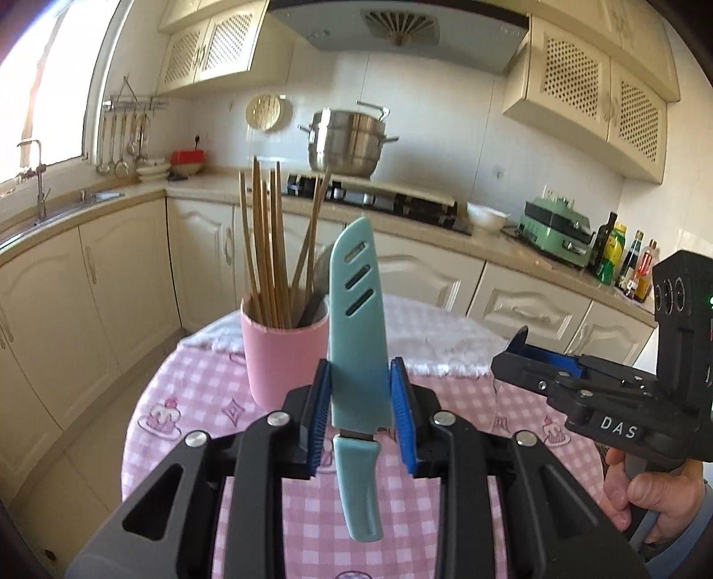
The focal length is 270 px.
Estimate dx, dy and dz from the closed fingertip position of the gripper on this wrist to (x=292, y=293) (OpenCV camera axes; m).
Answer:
(-0.064, -0.039, 0.130)

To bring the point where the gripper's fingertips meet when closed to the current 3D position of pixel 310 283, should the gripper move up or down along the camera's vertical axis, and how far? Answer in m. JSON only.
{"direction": "up", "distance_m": 0.049}

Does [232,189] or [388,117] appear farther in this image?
[388,117]

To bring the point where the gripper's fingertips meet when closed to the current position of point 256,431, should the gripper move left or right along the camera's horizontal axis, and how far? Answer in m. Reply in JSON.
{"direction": "left", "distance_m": 0.030}

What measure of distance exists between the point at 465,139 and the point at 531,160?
0.329m

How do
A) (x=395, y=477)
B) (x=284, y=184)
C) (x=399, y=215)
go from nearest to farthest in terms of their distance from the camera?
(x=395, y=477) → (x=399, y=215) → (x=284, y=184)

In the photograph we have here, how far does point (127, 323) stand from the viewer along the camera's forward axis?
845mm

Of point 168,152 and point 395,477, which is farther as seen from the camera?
point 168,152

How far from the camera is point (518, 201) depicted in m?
1.064

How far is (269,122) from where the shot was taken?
1.157 metres

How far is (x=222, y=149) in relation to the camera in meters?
1.329

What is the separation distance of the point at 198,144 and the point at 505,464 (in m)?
1.973

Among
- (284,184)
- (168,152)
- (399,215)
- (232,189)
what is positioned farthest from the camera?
(168,152)

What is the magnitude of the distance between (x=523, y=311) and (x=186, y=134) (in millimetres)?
2052

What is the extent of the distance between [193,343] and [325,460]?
224 mm

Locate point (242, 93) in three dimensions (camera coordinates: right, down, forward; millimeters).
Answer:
(-669, -1172, 1140)

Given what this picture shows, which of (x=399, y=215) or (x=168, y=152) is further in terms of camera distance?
(x=168, y=152)

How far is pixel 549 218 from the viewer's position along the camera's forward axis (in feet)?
2.394

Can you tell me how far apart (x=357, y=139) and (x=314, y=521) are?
0.997m

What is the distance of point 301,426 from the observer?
2.99 inches

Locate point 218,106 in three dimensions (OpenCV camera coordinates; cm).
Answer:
(-85.4, -116.6, 119.5)

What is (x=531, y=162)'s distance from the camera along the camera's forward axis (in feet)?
3.154

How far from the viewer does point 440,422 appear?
0.074 meters

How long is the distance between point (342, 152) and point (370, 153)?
105 millimetres

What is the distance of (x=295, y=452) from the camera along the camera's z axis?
68 mm

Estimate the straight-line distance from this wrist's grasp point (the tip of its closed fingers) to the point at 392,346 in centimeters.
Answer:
25.6

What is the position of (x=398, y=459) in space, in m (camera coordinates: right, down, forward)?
(0.037, 0.154, 0.228)
